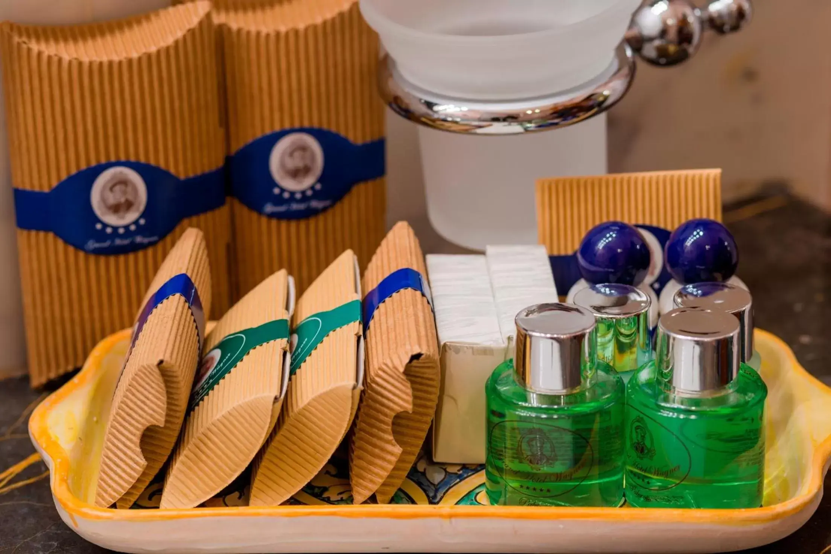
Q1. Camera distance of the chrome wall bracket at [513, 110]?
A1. Somewhere near 61 centimeters.

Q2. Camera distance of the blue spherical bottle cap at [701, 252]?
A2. Somewhere near 58 centimeters.

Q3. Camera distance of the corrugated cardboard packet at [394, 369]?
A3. Somewhere near 53 centimeters.

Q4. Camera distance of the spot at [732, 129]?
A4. Somewhere near 82 centimeters.

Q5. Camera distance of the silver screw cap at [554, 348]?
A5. Somewhere near 51 centimeters.

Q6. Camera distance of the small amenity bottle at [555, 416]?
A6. Somewhere near 52 centimeters.

